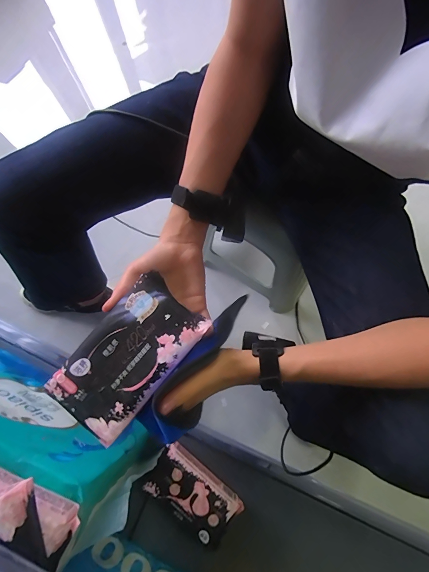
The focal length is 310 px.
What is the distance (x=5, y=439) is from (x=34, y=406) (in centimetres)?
11.8

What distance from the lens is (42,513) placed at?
12.82 inches

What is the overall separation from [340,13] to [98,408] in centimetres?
39.0

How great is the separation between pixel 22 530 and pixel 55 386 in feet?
0.427

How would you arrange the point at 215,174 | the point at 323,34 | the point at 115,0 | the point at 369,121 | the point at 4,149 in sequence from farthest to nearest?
1. the point at 115,0
2. the point at 4,149
3. the point at 215,174
4. the point at 369,121
5. the point at 323,34

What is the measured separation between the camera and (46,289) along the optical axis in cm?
60.3

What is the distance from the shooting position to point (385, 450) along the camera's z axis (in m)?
0.342

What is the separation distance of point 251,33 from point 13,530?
52.2 centimetres

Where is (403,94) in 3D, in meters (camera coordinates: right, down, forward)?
(0.129, -0.130, 0.208)

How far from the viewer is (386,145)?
0.236m

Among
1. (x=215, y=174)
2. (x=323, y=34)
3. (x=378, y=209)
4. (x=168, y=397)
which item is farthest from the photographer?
(x=378, y=209)

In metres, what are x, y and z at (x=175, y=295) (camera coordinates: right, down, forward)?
(-0.048, 0.011, 0.380)

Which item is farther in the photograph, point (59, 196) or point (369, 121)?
point (59, 196)

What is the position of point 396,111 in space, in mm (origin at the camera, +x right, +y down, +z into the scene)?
(128, -123, 215)

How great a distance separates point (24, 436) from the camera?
1.334ft

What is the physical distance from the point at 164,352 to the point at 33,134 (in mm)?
2176

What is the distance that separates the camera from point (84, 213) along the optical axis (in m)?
0.463

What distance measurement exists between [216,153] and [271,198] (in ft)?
0.382

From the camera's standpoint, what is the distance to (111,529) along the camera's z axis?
1.194 feet

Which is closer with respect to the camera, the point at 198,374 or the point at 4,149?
the point at 198,374

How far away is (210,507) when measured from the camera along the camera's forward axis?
0.570m

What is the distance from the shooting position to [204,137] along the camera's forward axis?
1.148 ft
